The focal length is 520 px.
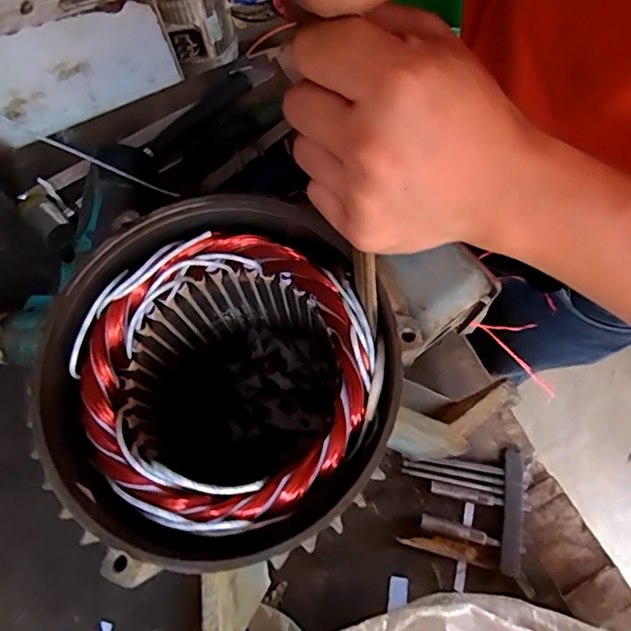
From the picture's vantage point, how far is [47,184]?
1.691 feet

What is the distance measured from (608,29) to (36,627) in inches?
21.13

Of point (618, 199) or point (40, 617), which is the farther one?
point (40, 617)

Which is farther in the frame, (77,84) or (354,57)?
(77,84)

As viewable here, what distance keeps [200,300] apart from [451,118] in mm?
221

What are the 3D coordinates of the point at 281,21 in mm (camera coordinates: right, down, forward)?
(-90, -786, 1301)

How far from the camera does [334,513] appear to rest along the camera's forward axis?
0.24 metres

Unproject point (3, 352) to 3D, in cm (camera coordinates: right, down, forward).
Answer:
(-25.6, 2.7, 44.3)

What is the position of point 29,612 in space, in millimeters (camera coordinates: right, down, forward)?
(-209, 213, 419)

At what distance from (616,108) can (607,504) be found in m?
1.14

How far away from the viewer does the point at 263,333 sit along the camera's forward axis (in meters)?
0.48

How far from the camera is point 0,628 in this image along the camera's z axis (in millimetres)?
416

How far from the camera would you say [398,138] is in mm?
175

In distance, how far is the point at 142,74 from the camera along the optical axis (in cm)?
53.1

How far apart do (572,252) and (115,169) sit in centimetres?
37.3

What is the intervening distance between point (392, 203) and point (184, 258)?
0.488 feet

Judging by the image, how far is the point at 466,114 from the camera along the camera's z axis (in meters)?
0.18

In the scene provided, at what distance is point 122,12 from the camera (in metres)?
0.46

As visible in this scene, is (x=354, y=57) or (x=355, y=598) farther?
(x=355, y=598)

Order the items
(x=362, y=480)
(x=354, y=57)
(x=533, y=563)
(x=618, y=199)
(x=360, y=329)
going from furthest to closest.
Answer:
(x=533, y=563) → (x=360, y=329) → (x=362, y=480) → (x=618, y=199) → (x=354, y=57)

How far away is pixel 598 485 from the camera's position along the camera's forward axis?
3.819 ft

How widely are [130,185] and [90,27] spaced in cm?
16.3

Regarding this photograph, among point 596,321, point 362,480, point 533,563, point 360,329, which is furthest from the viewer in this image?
point 596,321
